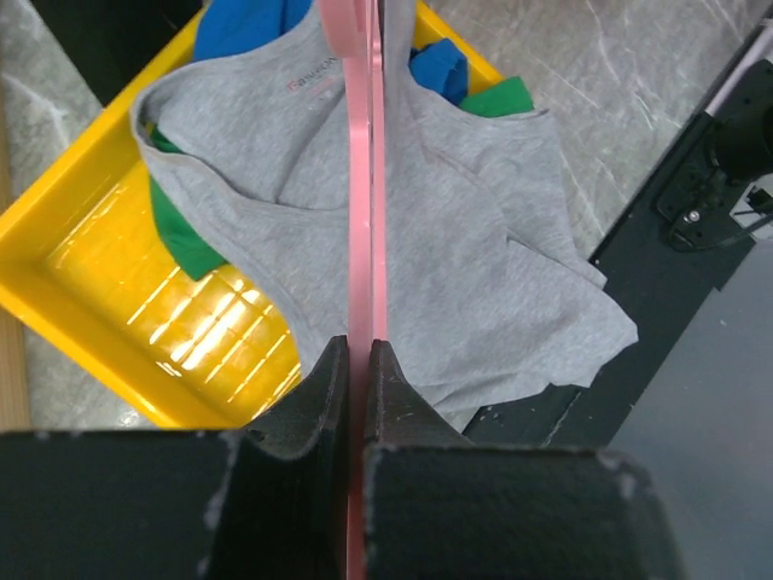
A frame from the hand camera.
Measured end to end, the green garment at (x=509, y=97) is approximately five centimetres.
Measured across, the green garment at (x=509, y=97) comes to two centimetres.
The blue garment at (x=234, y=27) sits thirty-two centimetres from the camera.
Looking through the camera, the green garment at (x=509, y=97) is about thirty-six centimetres away.
